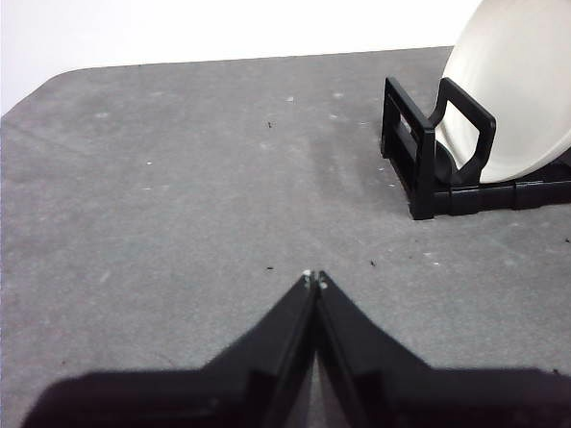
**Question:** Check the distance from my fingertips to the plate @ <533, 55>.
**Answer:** My estimate: 330 mm.

